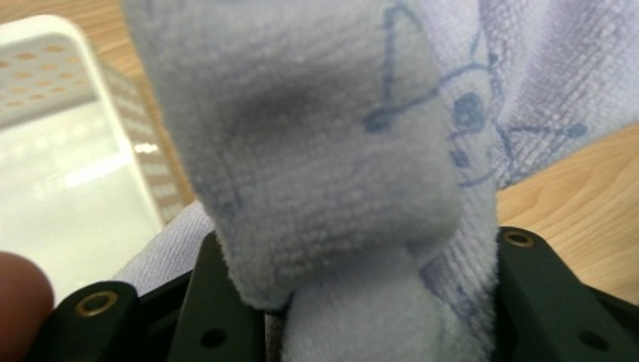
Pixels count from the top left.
The estimated depth of the surface at (507, 290) from the camera is 6 centimeters.
Measured point to point, the surface at (149, 156) and the surface at (67, 64) are 7 centimeters apart.
Of the pair the surface at (149, 156) and the surface at (55, 36), the one farther out is the surface at (149, 156).
The 3D distance between the surface at (55, 36) and the surface at (507, 290) comes to 22 centimeters.
Seen from the camera, the surface at (67, 64) lies at a depth of 19 centimeters.
The depth at the surface at (267, 204) is 5 centimeters.
Of the surface at (487, 233) and the surface at (621, 151), the one nearer the lens is the surface at (487, 233).
In the real scene, the surface at (267, 204) and the surface at (621, 151) are separated by 38 centimeters, point to point.
